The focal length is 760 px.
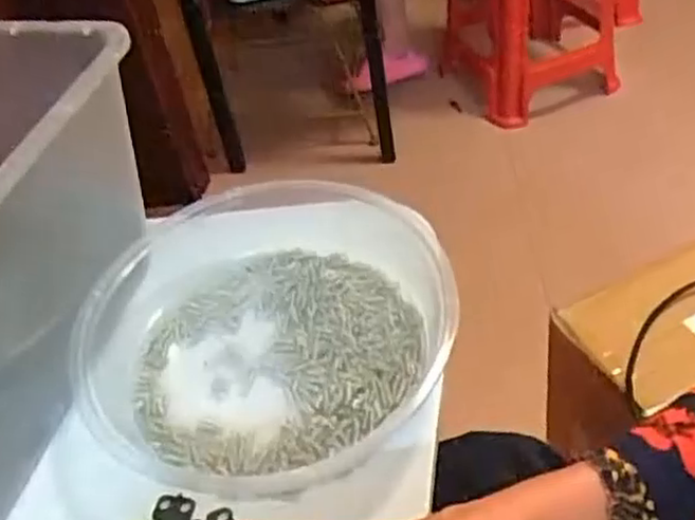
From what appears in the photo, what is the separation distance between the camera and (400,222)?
16.29 inches

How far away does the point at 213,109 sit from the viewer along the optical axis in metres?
1.876

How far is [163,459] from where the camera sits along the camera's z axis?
0.370m

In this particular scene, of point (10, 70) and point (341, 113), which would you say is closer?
point (10, 70)

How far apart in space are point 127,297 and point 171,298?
0.025m

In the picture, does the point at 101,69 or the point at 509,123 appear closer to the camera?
the point at 101,69

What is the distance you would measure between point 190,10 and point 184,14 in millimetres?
21

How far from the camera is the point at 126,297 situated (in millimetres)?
443

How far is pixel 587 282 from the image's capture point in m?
2.316

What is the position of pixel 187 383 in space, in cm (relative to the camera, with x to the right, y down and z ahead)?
(-8.3, 6.4, 40.3)

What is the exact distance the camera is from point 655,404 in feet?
2.071

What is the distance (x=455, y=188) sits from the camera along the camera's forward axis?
6.723 ft

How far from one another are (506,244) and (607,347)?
153.3cm

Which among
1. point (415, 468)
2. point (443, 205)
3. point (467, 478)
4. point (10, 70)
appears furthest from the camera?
point (443, 205)

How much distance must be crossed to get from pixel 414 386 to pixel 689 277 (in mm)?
491

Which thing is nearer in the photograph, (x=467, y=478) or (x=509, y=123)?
(x=467, y=478)

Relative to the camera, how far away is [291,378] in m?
0.394

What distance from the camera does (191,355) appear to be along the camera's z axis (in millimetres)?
416

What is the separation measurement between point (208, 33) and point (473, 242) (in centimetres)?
95.8

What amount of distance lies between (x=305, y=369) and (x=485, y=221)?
179.6cm

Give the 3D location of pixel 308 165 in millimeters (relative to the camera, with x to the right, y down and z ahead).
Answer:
(-91, -222, 1770)

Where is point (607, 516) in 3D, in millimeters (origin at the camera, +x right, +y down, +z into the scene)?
(101, 99, 294)

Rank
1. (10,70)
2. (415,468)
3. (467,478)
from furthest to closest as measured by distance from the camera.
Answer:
1. (467,478)
2. (10,70)
3. (415,468)
